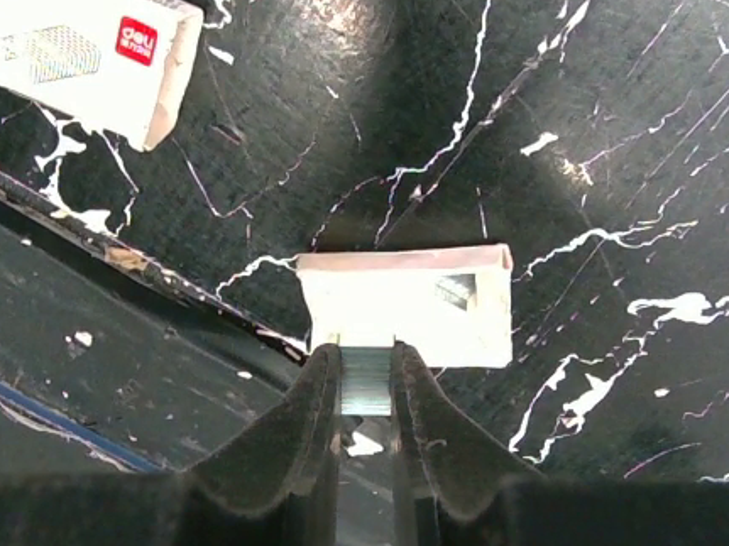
**Question:** Which object, the spot at 191,322 or the small white open box seen at 416,306, has more distance to the camera?
**Answer:** the spot at 191,322

**Question:** I want to know how far the spot at 191,322 is from the small white open box seen at 416,306. Answer in millimeters.
**Answer:** 75 millimeters

**Question:** Ranking the spot at 217,379 and the spot at 158,254 by distance from the camera, which comes out farther?
**Answer:** the spot at 217,379

**Question:** distance from camera to the spot at 222,296, in millimeters?
**Answer:** 193 millimeters

**Question:** Depth estimate for the spot at 626,398, please. Answer in millimeters.
**Answer:** 194 millimeters

**Question:** camera to the spot at 499,320 distance pls
Answer in millimeters.
**Answer:** 171 millimeters

**Question:** Give me the depth of the spot at 462,301. Answer in millimeters.
**Answer:** 172 millimeters

